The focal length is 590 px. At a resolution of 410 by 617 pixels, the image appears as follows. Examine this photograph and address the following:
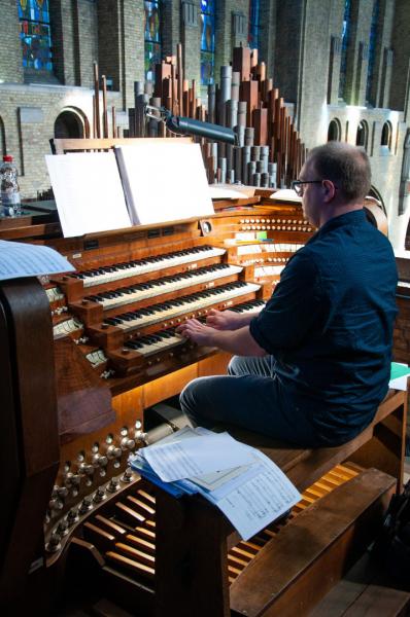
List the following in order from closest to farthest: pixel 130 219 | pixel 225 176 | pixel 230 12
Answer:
pixel 130 219, pixel 225 176, pixel 230 12

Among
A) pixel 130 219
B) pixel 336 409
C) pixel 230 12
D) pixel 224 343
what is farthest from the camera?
pixel 230 12

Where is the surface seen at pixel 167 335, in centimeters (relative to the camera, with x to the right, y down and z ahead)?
(-17, 13, 272)

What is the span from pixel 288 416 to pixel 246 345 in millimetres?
371

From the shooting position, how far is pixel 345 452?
2.06m

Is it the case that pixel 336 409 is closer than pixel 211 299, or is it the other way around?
pixel 336 409

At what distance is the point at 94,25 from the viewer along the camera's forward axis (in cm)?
1198

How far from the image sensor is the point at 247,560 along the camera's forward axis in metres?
2.27

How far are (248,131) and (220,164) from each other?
63 cm

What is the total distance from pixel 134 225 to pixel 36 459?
1.47 metres

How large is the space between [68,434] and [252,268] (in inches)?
69.0

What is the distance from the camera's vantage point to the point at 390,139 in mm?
21953

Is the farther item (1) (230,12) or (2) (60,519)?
(1) (230,12)

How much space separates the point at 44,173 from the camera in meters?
10.9

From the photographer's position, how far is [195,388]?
2.25 m

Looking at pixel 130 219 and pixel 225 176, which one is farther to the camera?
pixel 225 176

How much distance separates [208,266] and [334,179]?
1428mm

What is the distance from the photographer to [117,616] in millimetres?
2197

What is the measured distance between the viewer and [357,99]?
19906 millimetres

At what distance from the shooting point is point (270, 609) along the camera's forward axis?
1710mm

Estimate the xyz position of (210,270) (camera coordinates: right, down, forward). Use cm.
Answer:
(3, -21, 327)

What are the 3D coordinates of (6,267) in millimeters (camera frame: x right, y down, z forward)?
(-509, -105, 1514)

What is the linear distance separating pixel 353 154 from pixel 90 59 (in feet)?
37.5
